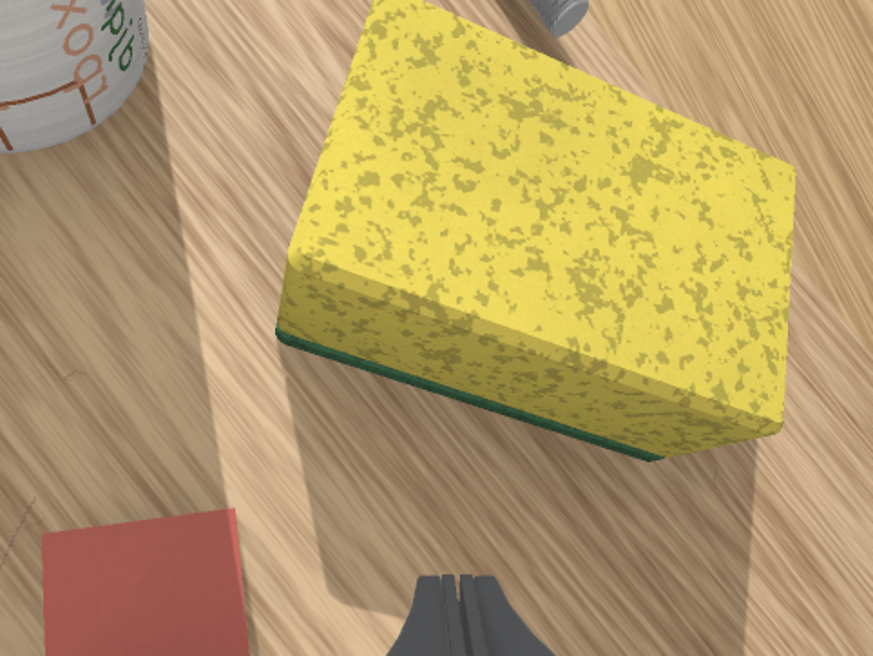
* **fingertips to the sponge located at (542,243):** 65 mm.
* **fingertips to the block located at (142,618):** 51 mm.
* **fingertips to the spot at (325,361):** 59 mm.
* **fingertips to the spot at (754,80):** 201 mm.
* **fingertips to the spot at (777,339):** 81 mm.
